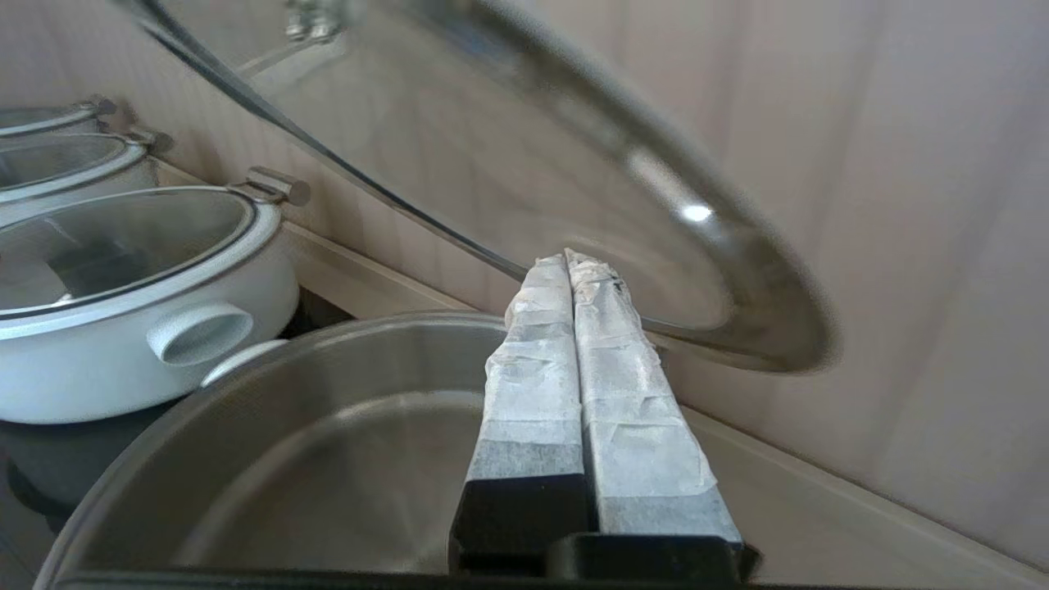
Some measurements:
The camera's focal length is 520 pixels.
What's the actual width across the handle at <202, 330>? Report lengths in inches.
About 2.0 in.

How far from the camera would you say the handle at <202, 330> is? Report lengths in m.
About 0.462 m.

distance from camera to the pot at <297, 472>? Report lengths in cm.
About 36.3 cm.

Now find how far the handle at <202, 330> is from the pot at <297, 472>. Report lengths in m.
About 0.188 m.

